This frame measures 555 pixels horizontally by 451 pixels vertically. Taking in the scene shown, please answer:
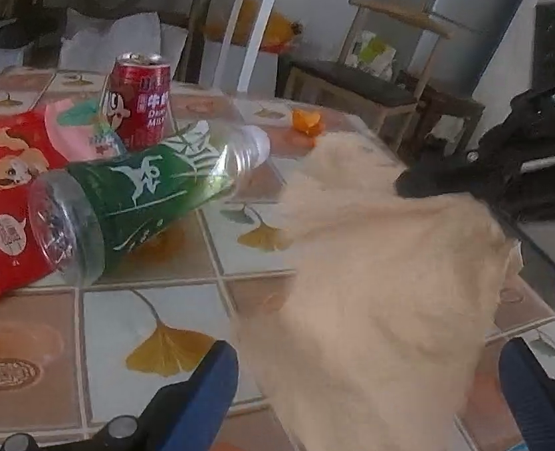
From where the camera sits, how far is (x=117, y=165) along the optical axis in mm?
236

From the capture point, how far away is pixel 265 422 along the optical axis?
0.617 feet

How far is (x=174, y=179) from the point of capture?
266mm

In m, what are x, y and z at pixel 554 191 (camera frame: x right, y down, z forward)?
(0.145, -0.020, 0.181)

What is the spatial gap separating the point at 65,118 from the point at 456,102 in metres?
1.583

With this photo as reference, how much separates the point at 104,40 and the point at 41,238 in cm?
135.5

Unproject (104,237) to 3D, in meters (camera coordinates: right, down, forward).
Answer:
(-0.097, 0.006, 0.213)

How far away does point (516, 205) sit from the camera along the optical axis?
7.53 inches

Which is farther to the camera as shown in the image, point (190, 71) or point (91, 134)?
point (190, 71)

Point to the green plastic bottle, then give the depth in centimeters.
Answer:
(143, 210), 24.0 centimeters

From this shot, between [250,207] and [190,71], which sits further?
[190,71]

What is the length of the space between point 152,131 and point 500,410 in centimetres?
38.6

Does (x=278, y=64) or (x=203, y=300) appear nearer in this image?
(x=203, y=300)

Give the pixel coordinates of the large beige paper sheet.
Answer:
[375,297]

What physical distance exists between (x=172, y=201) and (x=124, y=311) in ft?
0.255

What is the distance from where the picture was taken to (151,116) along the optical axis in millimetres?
384

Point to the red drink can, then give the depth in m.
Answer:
(141, 100), 0.368 m

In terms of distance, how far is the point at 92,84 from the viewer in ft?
1.818

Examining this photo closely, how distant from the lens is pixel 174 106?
1.759 feet

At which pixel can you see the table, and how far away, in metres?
[36,370], 0.179 metres

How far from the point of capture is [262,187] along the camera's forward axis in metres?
0.396
